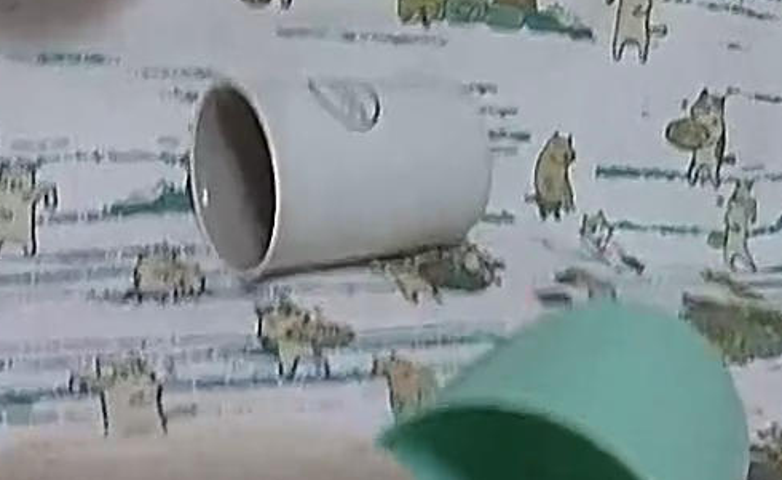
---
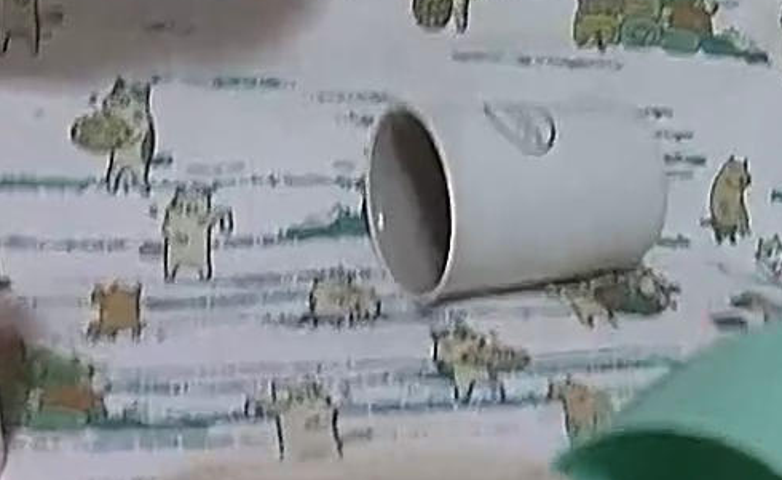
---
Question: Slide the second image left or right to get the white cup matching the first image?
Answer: left

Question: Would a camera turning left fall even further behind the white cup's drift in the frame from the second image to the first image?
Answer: no

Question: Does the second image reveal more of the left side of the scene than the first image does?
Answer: yes

